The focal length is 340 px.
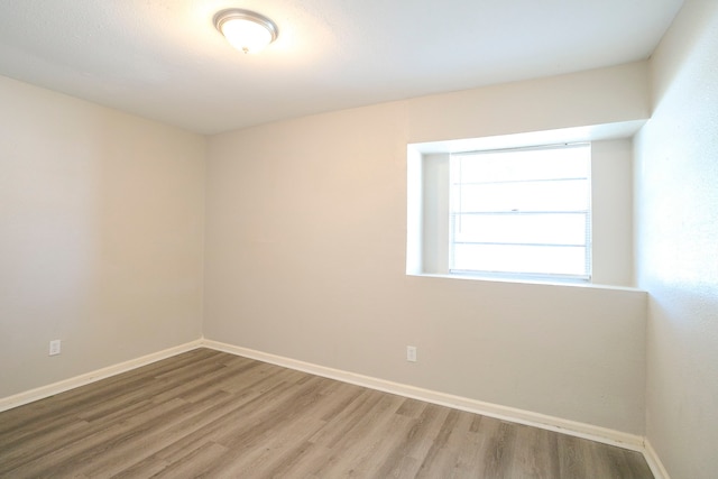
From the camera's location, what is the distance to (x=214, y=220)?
4.05 metres

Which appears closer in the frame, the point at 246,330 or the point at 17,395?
the point at 17,395

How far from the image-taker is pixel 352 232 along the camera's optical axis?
10.4ft

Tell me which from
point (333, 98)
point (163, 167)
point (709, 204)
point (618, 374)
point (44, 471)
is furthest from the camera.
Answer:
point (163, 167)

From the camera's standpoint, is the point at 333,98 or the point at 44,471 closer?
the point at 44,471

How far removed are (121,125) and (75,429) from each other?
261cm

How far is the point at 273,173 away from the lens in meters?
3.63

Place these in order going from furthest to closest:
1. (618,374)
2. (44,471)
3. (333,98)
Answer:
1. (333,98)
2. (618,374)
3. (44,471)

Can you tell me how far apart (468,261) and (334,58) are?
2011 millimetres

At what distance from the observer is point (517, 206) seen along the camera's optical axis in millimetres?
2924

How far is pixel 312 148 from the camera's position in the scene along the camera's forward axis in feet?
11.1

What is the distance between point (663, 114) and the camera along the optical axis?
76.0 inches

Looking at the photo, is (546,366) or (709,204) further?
(546,366)

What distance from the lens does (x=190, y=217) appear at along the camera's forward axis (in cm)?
398

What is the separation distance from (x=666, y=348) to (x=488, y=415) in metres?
1.24

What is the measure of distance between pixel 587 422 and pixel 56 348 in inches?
163

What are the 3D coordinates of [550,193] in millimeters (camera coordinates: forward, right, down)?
(2809, 1572, -378)

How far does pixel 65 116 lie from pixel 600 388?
4.64m

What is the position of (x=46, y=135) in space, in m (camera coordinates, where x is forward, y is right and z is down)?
(2.79, -2.55, -0.85)

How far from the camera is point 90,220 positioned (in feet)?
10.1

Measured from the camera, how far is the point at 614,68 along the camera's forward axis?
228 centimetres

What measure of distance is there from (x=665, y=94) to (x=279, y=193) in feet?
10.0

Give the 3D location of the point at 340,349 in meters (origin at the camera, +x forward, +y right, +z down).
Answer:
(3.22, -0.17, 1.04)
